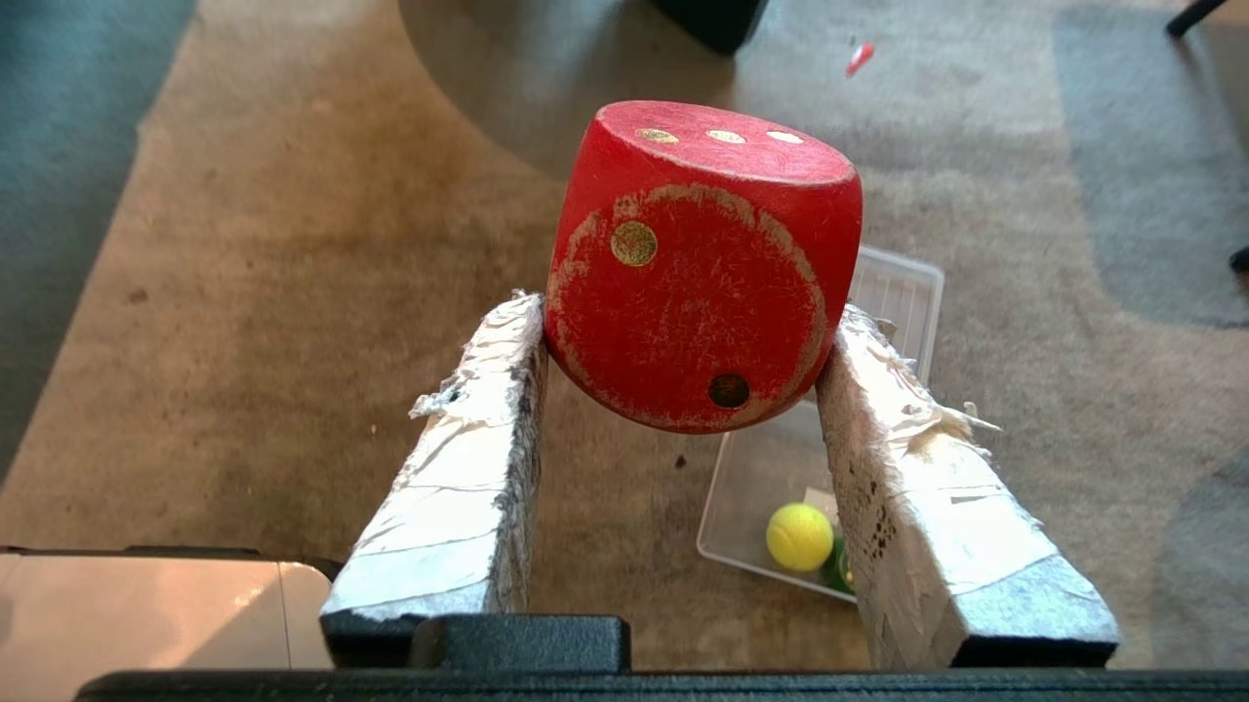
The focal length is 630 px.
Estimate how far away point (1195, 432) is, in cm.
72.2
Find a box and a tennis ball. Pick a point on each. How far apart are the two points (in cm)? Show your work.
Box: pixel (752, 487), depth ≈ 69.1 cm
Tennis ball: pixel (800, 535), depth ≈ 61.9 cm
Gap across the image ≈ 4.6 cm
Depth gap = 69.1 - 61.9 = 7.2 cm
Distance = √(gap across the image² + depth gap²) = √(4.6² + 7.2²) = 8.5 cm
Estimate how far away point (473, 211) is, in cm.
81.7
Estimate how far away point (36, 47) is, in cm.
91.4
